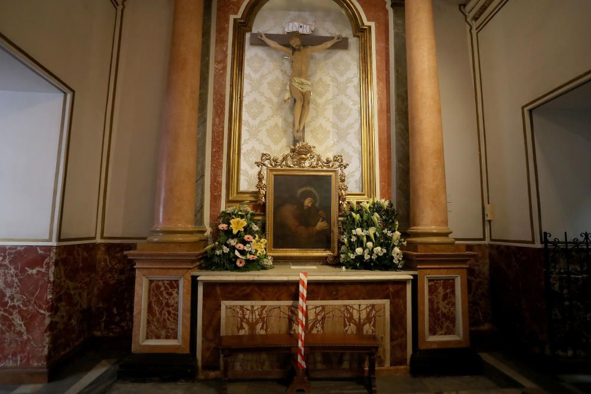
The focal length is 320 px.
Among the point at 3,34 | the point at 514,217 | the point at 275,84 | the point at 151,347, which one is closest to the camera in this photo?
the point at 3,34

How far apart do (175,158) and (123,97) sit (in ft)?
4.85

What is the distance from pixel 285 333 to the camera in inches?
131

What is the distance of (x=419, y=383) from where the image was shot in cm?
322

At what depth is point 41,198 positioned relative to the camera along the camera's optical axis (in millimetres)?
3408

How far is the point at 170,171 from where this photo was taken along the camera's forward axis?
12.7ft

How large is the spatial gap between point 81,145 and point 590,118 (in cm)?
620

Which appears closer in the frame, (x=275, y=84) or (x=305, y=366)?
(x=305, y=366)

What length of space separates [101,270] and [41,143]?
5.63ft

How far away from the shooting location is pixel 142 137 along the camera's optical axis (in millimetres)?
4496

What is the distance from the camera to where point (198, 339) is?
11.0ft

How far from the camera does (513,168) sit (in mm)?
4148

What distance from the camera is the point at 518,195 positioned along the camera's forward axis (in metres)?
4.07

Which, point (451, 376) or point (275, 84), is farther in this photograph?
point (275, 84)

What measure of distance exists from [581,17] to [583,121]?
129 centimetres

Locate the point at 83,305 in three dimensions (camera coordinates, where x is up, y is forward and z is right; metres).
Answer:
(-1.33, 3.93, -2.61)

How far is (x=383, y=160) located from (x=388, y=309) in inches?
84.1

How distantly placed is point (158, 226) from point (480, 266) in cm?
431

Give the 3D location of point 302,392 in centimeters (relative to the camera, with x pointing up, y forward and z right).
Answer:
(-182, 299, 7)

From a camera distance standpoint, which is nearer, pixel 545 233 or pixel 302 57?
pixel 545 233

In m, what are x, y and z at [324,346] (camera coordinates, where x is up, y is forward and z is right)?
(-1.39, 2.98, 0.27)

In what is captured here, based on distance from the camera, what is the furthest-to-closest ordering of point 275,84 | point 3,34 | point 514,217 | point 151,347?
1. point 275,84
2. point 514,217
3. point 151,347
4. point 3,34

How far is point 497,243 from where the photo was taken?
4.40 m
